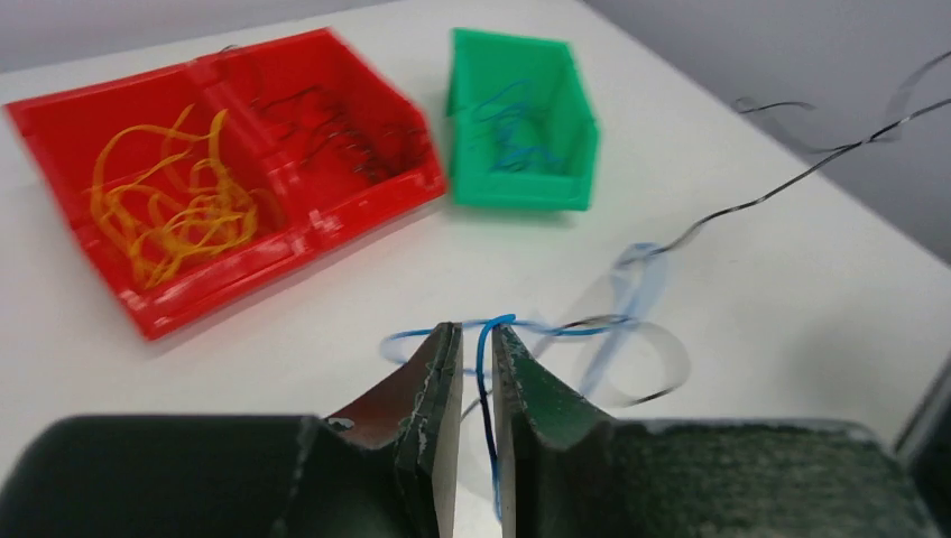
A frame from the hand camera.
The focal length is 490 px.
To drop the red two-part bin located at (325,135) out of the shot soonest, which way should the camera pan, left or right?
right

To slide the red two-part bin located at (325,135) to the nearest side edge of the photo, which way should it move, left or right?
left

